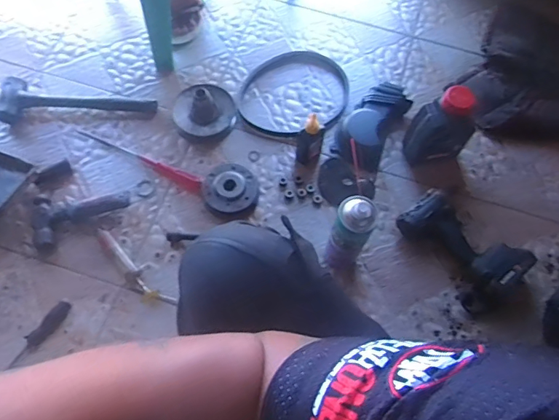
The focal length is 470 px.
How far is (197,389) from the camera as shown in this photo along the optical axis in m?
0.263

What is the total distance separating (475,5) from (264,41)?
62.2 cm

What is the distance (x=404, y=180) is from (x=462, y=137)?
0.147 metres

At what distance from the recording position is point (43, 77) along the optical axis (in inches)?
42.92

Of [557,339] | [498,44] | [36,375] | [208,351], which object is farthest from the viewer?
[498,44]

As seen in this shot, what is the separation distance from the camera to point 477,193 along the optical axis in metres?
0.984

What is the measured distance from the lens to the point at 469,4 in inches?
50.68

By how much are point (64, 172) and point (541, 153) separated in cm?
102.8

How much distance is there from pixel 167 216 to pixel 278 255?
58.3cm

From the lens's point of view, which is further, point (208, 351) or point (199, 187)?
point (199, 187)

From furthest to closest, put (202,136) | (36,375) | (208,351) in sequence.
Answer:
1. (202,136)
2. (208,351)
3. (36,375)

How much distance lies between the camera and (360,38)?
3.860 ft

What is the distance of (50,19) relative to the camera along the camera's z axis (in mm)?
1172

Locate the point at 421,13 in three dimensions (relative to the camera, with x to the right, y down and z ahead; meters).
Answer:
(0.376, -0.522, 1.233)

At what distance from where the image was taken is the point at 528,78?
1.072 m

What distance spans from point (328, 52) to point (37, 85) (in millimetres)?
681

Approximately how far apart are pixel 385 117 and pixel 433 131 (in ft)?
0.423

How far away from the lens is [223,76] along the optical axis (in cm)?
111.1

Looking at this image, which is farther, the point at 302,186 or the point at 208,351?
the point at 302,186

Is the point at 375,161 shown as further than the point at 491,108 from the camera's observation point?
No

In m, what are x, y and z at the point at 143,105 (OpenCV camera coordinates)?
(-0.307, -0.236, 1.064)

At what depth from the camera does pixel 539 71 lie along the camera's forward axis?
41.92 inches

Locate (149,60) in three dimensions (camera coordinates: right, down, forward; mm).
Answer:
(-306, -352, 1114)
